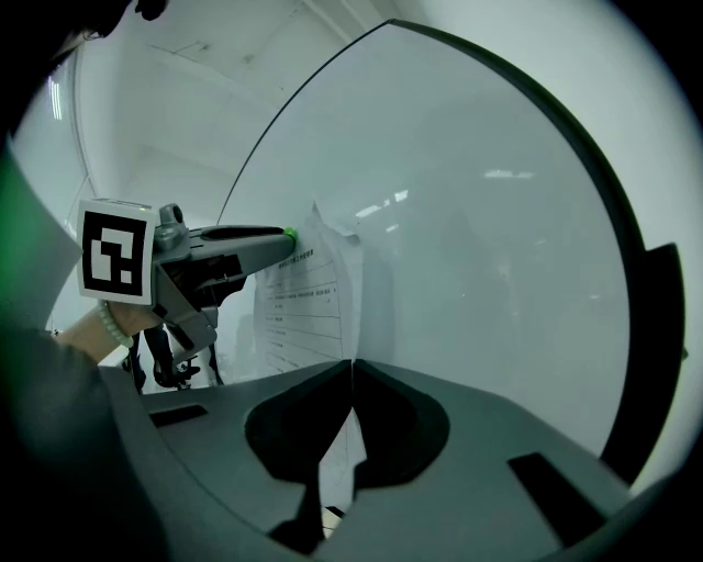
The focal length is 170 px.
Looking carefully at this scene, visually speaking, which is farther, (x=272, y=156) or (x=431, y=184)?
(x=272, y=156)

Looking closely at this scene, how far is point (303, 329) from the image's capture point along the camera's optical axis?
0.155m

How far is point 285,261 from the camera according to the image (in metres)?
0.194

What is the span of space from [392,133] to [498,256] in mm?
126

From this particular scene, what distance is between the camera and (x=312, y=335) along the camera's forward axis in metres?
0.148

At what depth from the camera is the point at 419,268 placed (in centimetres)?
9.4

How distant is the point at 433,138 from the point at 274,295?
229 millimetres

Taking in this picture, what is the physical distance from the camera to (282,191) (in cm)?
22.6

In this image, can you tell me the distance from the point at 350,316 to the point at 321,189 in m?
0.134

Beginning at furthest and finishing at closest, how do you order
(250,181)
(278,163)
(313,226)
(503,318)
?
(250,181)
(278,163)
(313,226)
(503,318)

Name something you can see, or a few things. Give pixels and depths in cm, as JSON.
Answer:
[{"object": "green magnet", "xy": [289, 232], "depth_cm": 18.0}]

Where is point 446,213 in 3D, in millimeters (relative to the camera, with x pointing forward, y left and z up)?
(85, -54, 38)

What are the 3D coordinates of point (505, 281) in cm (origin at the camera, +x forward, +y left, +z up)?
(6.4, -7.5, -0.1)

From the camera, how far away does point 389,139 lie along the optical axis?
0.372ft

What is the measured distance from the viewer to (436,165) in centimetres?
8.9

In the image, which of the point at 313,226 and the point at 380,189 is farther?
the point at 313,226

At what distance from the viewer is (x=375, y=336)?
4.73 inches

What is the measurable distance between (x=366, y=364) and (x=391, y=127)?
188mm
